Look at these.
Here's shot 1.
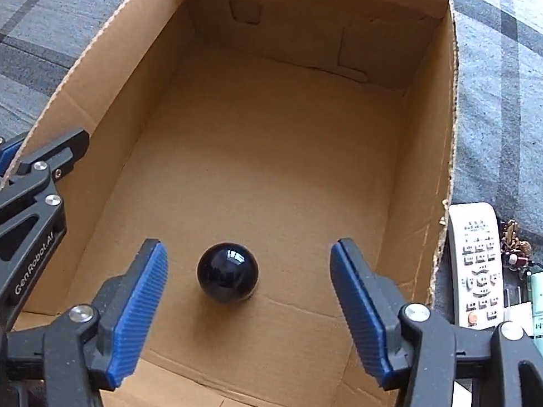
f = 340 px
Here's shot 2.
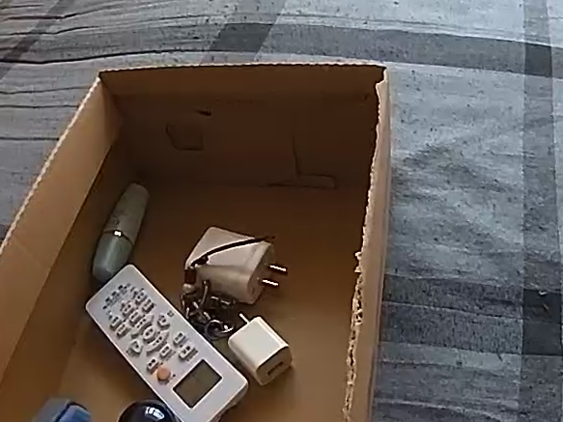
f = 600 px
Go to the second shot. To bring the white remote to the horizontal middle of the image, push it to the right.
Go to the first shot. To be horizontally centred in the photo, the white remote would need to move left.
